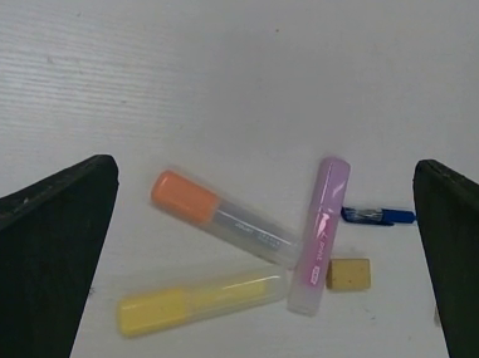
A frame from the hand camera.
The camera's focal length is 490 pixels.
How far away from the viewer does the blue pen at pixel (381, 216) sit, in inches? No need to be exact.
Around 16 in

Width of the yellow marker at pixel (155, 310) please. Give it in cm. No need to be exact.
Around 2 cm

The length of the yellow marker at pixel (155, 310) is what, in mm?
Around 118 mm

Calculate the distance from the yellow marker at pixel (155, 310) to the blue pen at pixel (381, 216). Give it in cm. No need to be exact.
Around 19 cm

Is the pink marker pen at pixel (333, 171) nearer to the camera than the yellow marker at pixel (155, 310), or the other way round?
The yellow marker

